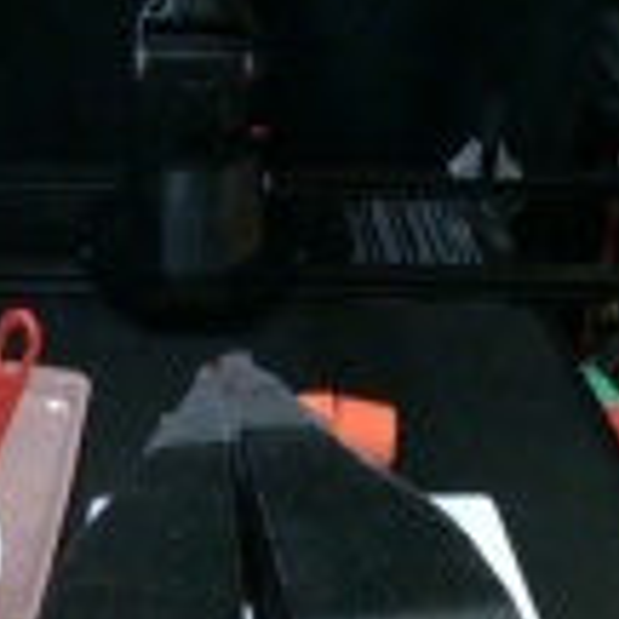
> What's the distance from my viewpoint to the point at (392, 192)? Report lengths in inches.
~30.6 inches.
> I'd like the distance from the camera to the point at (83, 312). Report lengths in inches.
~24.8 inches.
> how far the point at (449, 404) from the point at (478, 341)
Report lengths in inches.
~2.4 inches.
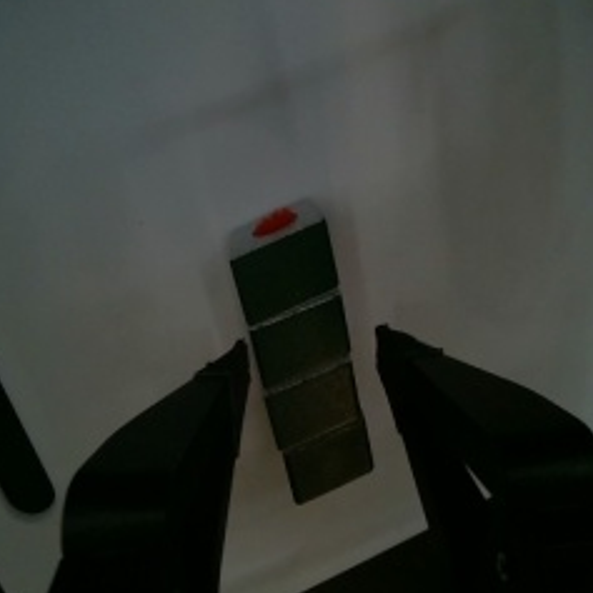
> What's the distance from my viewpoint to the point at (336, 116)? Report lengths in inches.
~5.7 inches.
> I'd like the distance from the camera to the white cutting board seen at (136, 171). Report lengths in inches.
~5.8 inches.
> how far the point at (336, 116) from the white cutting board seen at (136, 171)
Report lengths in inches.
~3.0 inches.
